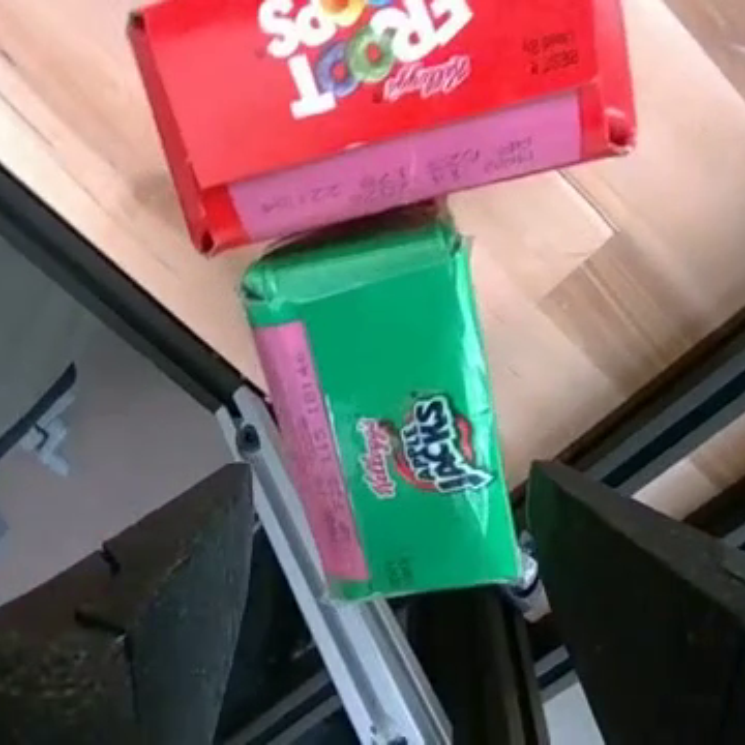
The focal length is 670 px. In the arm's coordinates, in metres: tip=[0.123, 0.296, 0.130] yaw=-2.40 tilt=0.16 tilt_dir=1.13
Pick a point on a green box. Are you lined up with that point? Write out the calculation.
Green box: at (390, 423)
Where the gripper would land: (408, 427)
Gap right in the picture: about -0.004 m
Gap up in the picture: about 0.001 m
Picture right, in the arm's axes = (cos(yaw), sin(yaw)) = (cos(-2.40), sin(-2.40)) = (-0.737, -0.675)
Picture up, in the arm's axes = (-sin(yaw), cos(yaw)) = (0.675, -0.737)
Move = gap right * picture right + gap up * picture up = -0.004 * (-0.737, -0.675) + 0.001 * (0.675, -0.737) = (0.004, 0.002) m
Goal = tip + move = (0.123, 0.296) + (0.004, 0.002) = (0.127, 0.298) m
Length of the move = sqrt(0.004^2 + 0.002^2) = 0.004 m
Lined up (within 0.02 m)? 0.004 < 0.02, so yes
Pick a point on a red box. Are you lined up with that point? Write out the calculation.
Red box: at (373, 94)
Where the gripper would land: (408, 427)
Gap right in the picture: about -0.008 m
Gap up in the picture: about 0.058 m
Picture right, in the arm's axes = (cos(yaw), sin(yaw)) = (cos(-2.40), sin(-2.40)) = (-0.737, -0.675)
Picture up, in the arm's axes = (-sin(yaw), cos(yaw)) = (0.675, -0.737)
Move = gap right * picture right + gap up * picture up = -0.008 * (-0.737, -0.675) + 0.058 * (0.675, -0.737) = (0.045, -0.037) m
Goal = tip + move = (0.123, 0.296) + (0.045, -0.037) = (0.168, 0.259) m
Length of the move = sqrt(0.045^2 + (-0.037)^2) = 0.058 m
Lined up (within 0.02 m)? 0.058 >= 0.02, so no
